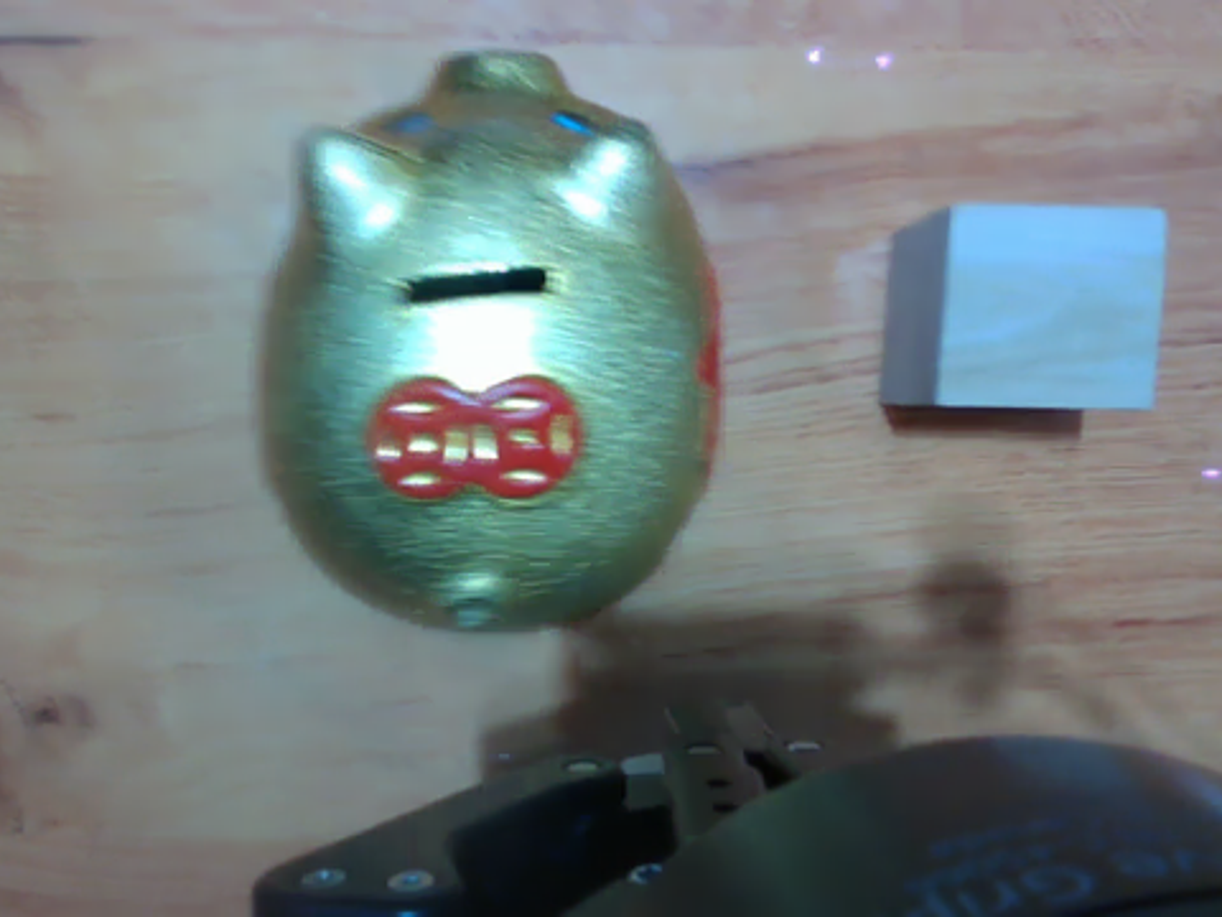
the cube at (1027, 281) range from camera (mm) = 327
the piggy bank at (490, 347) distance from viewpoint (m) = 0.270
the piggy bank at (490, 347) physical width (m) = 0.116
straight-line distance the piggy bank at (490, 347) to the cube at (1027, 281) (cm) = 16.3
